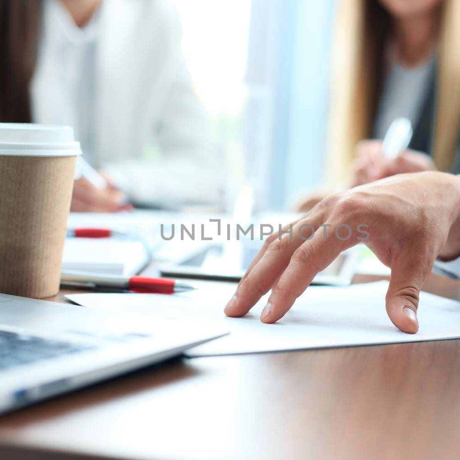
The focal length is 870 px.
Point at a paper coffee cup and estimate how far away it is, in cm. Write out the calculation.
Location: (18, 204)
Opposite edges: (18, 294), (20, 124)
Apparent size = √((20 - 18)² + (294 - 124)²) = 170 px
Actual size ≈ 12.1 cm
Depth = focal length · actual size / apparent size = 870 · 12.1 / 170 = 61.9 cm
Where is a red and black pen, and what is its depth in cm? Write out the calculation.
Location: (125, 283)
Opposite edges: (61, 277), (194, 289)
Apparent size = √((194 - 61)² + (289 - 277)²) = 134 px
Actual size ≈ 10.6 cm
Depth = focal length · actual size / apparent size = 870 · 10.6 / 134 = 68.8 cm
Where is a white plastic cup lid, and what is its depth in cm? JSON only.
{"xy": [20, 139], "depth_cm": 59.8}
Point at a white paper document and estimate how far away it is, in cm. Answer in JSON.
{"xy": [314, 318], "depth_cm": 62.9}
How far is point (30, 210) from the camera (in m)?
0.618
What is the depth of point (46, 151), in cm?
60.5
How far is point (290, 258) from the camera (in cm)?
63.3
